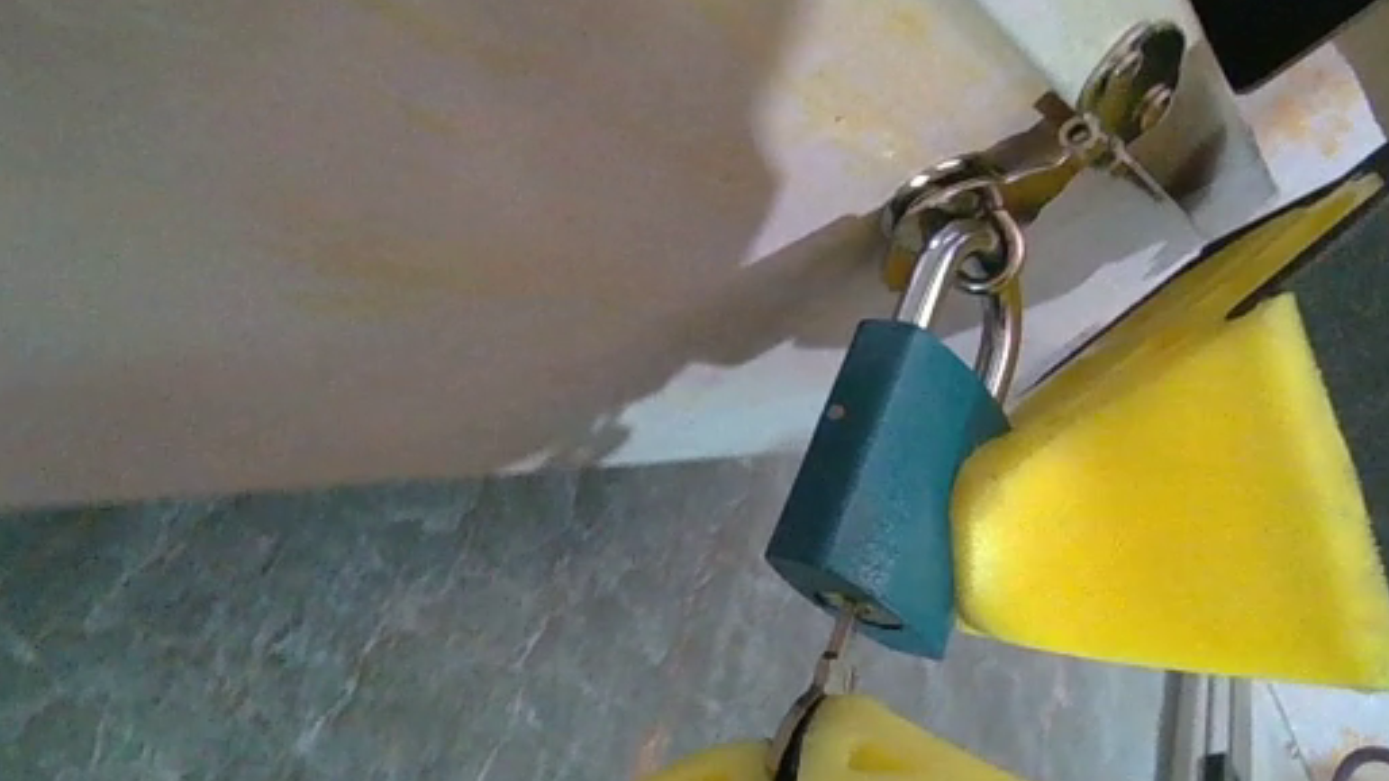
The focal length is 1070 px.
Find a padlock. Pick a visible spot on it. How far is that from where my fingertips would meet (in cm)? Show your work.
Where the fingertips would meet: at (792, 766), depth ≈ 9.4 cm
Padlock: at (860, 544), depth ≈ 9.0 cm
Forward = object depth − fingertip depth = 9.0 − 9.4 = -0.4 cm
Right of the fingertips ≈ 0.6 cm
Down from the fingertips ≈ -2.0 cm
Total distance = √(forward² + right² + down²) = √((-0.4)² + 0.6² + (-2.0)²) = 2.1 cm
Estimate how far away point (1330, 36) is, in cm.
14.1
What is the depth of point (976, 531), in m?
0.095
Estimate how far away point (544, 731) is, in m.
0.172
